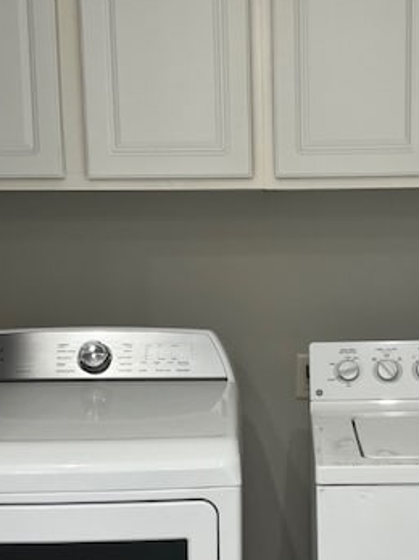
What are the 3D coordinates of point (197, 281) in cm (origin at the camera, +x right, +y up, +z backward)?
(-3, -1, -250)

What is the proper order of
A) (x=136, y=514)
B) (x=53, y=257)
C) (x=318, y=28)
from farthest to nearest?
(x=53, y=257) > (x=318, y=28) > (x=136, y=514)

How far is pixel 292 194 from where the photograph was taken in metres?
2.47

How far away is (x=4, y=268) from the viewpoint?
8.32 ft

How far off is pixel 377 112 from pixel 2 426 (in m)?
1.00

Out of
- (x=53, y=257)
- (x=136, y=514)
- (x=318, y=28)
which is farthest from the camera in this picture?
(x=53, y=257)

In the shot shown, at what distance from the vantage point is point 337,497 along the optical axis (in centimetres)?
170

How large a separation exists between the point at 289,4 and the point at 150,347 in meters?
0.79

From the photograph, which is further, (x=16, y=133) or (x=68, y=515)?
(x=16, y=133)

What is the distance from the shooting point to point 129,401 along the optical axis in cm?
205

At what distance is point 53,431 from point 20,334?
20.3 inches

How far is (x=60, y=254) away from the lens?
2.52 m

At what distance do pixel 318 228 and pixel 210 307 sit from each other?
33 cm

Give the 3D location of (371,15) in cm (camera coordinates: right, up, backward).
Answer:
(34, 54, -208)

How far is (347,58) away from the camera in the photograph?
82.7 inches

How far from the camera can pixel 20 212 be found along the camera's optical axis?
252 cm

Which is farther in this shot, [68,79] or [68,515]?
[68,79]

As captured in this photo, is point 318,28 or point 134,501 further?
point 318,28

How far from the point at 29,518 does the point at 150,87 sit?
3.06 feet

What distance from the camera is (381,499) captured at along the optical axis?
1698mm

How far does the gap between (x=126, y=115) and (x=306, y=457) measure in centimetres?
96

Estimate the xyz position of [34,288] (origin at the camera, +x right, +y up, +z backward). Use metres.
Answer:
(-0.43, -0.02, -2.53)

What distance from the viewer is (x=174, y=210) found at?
2489mm
